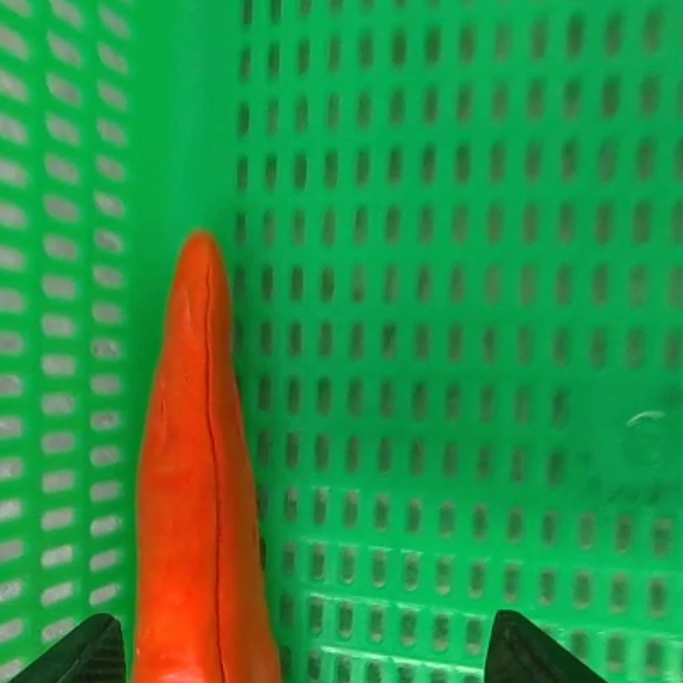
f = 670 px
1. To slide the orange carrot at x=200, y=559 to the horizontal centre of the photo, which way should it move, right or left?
right
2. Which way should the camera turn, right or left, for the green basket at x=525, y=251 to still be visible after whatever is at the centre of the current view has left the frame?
right
